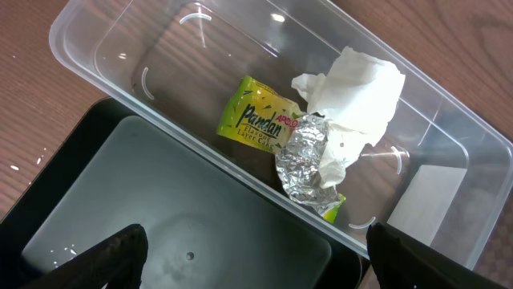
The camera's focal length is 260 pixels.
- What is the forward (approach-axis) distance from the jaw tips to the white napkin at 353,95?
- About 129 mm along the axis.
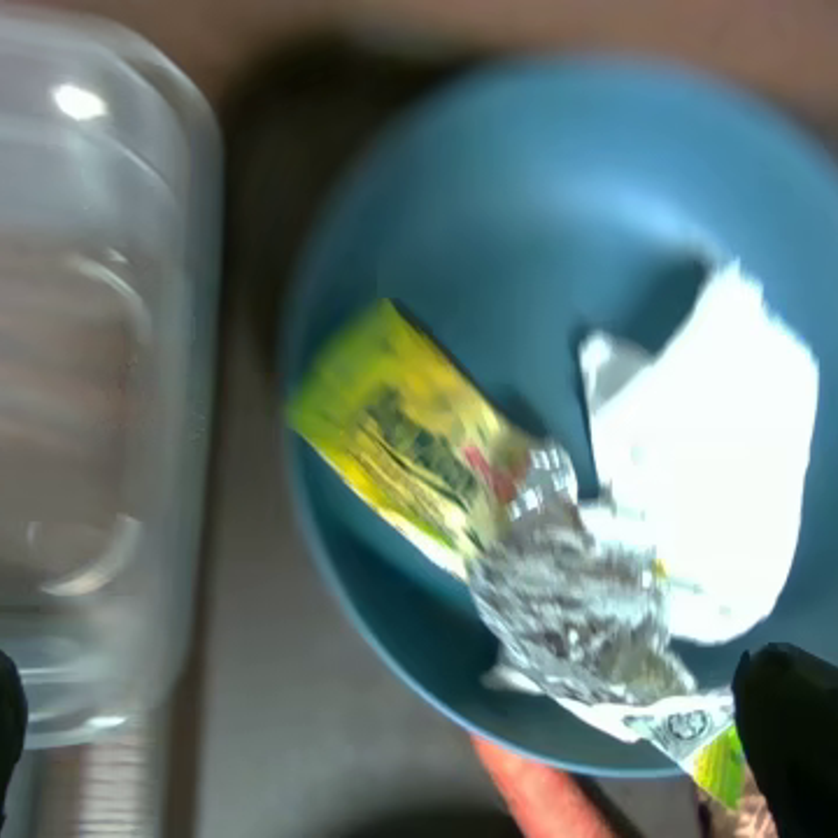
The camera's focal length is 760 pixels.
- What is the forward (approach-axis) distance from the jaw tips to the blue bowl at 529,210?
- About 189 mm along the axis.
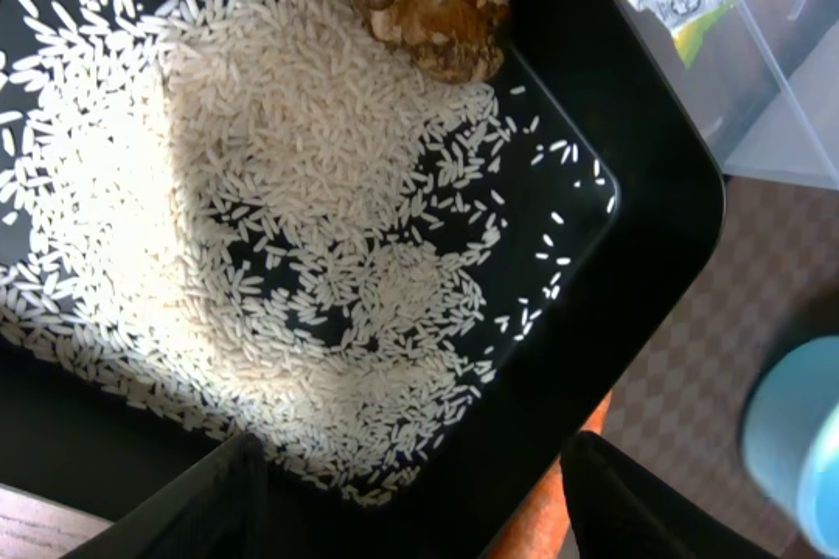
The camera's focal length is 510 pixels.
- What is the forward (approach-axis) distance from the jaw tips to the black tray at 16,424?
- About 23 mm along the axis.
